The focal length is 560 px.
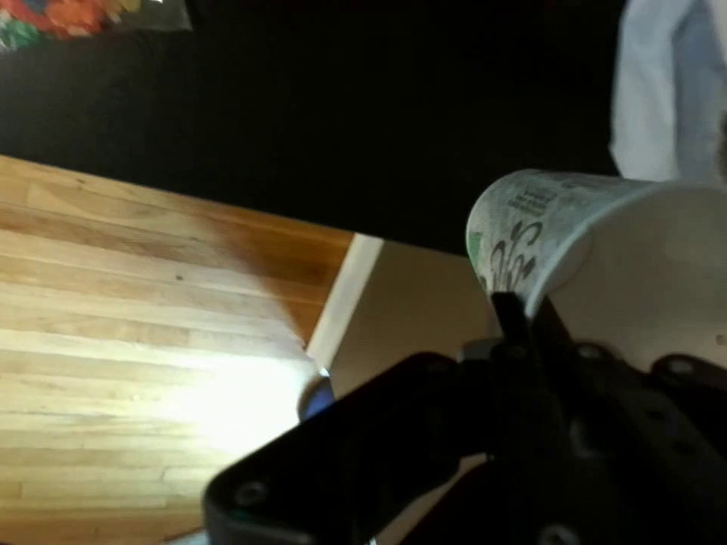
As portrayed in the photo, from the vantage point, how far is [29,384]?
1428mm

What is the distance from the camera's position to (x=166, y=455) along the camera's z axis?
1.658 m

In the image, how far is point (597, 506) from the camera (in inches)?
3.06

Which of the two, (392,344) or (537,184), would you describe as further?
(392,344)

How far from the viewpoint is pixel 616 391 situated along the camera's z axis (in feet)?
0.337

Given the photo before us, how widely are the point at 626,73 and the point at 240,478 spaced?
33.0 centimetres

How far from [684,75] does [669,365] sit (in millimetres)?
237

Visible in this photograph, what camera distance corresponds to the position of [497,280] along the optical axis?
0.629 feet

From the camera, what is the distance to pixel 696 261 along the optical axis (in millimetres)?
191

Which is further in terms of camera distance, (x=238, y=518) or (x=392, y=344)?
(x=392, y=344)

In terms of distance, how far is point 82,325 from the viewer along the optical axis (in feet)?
4.521

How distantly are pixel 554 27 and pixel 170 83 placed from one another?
347mm

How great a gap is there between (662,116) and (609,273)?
0.425ft

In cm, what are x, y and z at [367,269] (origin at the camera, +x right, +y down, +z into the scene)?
(1.2, -0.7, 138.7)

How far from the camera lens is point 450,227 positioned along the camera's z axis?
0.599 metres

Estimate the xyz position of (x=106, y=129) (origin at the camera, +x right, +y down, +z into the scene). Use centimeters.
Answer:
(-20.4, -11.4, 46.7)

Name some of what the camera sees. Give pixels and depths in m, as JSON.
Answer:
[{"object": "cup", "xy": [675, 256], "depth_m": 0.202}]

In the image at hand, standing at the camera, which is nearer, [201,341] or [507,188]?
[507,188]
